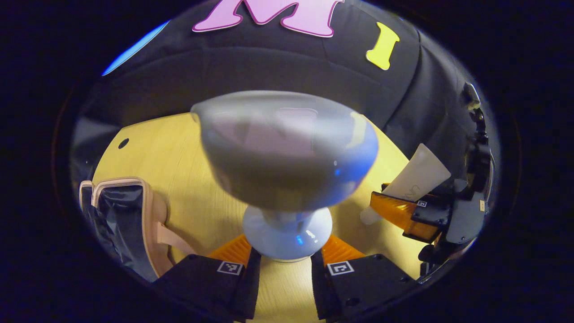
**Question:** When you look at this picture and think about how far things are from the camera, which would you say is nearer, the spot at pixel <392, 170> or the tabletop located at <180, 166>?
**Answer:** the tabletop located at <180, 166>

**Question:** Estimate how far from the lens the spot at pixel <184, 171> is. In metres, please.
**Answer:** 0.258 metres

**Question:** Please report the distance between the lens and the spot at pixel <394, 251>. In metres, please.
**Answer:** 0.198 metres

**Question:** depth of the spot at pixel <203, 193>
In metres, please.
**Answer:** 0.238 metres

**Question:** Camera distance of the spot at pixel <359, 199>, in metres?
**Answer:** 0.288 metres

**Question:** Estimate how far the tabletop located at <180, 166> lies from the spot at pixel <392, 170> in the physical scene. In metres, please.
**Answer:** 0.593 metres

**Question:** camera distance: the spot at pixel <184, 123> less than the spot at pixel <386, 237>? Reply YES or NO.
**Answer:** NO

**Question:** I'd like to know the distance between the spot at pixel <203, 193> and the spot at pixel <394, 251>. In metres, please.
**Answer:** 0.431 metres

